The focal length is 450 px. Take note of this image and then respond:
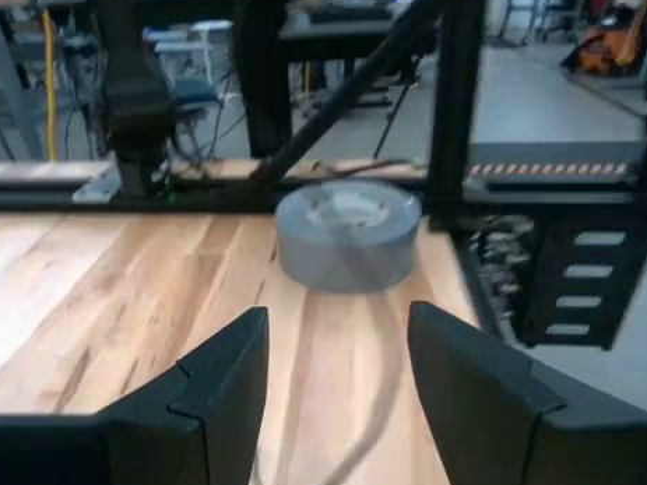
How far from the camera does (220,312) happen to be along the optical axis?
1.291 feet

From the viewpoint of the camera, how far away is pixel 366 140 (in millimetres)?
2967

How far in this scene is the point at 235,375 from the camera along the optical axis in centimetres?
6.9

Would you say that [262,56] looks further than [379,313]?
Yes

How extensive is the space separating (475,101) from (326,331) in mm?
281

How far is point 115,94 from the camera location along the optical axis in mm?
470

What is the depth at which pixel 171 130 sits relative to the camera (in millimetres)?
531

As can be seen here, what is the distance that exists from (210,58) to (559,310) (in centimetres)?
345.7

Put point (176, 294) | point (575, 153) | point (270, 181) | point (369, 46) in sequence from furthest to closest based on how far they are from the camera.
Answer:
point (575, 153)
point (369, 46)
point (270, 181)
point (176, 294)

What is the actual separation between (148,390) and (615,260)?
1.932 feet

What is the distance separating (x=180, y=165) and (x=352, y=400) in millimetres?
426

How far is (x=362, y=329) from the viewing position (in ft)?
1.22

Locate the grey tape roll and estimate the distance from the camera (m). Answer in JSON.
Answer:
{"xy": [348, 235], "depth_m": 0.406}

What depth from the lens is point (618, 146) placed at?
2698mm

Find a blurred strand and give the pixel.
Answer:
[380, 414]

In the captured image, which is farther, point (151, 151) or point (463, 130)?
point (151, 151)

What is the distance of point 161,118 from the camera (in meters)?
0.50

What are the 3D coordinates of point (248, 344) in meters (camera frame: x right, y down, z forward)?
(-0.013, 0.018, 0.079)

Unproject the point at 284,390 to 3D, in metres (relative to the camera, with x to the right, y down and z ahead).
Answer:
(-0.028, 0.104, 0.317)
